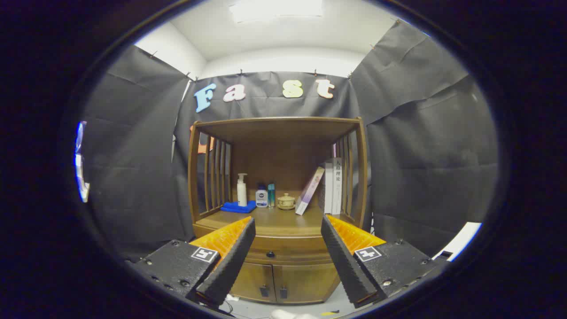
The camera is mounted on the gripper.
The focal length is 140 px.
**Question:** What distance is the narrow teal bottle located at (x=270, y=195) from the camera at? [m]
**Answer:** Approximately 0.683 m.

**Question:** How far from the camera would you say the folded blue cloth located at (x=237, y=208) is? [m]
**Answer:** Approximately 0.572 m.

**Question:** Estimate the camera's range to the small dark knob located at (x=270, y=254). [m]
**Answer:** Approximately 0.339 m.

